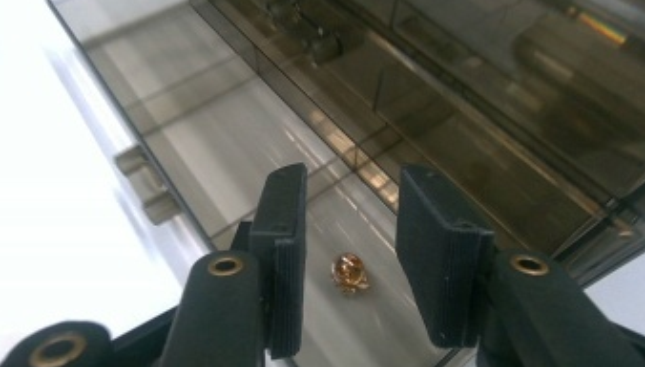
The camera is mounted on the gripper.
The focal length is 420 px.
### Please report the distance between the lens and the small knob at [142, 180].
Approximately 15.2 cm.

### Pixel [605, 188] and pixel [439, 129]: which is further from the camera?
Pixel [439, 129].

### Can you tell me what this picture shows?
Two dark gripper fingers are open above a see-through plastic drawer with a small shiny gold trinket inside.

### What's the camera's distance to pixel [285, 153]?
Approximately 17.9 cm.

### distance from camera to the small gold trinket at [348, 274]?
Approximately 14.5 cm.

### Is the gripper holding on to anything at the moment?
No, nothing

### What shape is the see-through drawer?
Long and rectangular

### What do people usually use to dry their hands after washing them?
A towel

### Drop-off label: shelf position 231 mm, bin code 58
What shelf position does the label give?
The label gives a shelf position of 231 mm.

